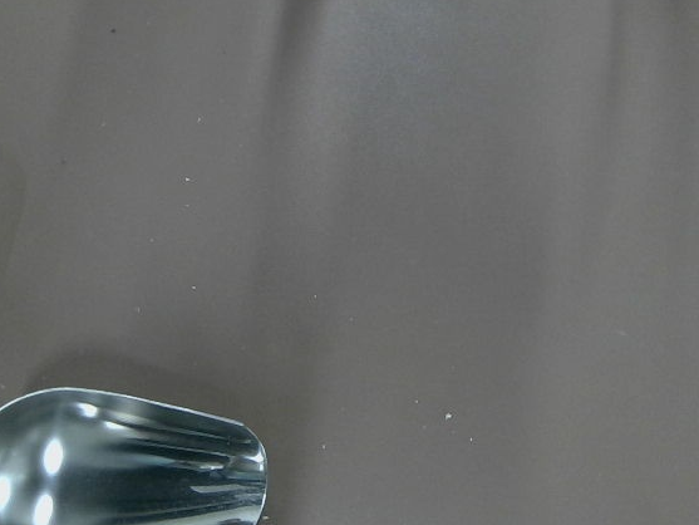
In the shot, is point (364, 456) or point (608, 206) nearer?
point (364, 456)

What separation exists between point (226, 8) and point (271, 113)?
0.07m

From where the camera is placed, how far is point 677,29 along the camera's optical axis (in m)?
0.36

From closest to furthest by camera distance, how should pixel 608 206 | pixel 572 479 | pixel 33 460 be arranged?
1. pixel 33 460
2. pixel 572 479
3. pixel 608 206

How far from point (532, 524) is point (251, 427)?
162mm

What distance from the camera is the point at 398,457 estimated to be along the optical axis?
319mm

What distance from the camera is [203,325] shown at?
0.33 meters

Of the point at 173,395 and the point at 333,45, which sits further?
the point at 333,45

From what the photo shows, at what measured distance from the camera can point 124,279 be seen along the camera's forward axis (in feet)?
1.09

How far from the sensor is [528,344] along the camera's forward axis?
12.96 inches

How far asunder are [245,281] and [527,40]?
0.22 m

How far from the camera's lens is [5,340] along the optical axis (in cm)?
32.5

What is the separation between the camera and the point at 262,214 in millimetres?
338

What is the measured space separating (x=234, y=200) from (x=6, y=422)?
16.4 centimetres

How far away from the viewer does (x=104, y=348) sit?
12.81 inches

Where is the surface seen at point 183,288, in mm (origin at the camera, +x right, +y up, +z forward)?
(-95, -15, 331)

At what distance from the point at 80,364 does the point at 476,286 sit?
229 mm

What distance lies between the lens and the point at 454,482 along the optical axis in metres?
0.32

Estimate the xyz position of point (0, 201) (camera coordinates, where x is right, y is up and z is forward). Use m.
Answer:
(-0.205, 0.036, 0.337)

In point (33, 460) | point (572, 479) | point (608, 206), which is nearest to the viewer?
point (33, 460)

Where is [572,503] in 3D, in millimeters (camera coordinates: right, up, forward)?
(122, -131, 316)

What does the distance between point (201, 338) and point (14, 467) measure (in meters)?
0.11
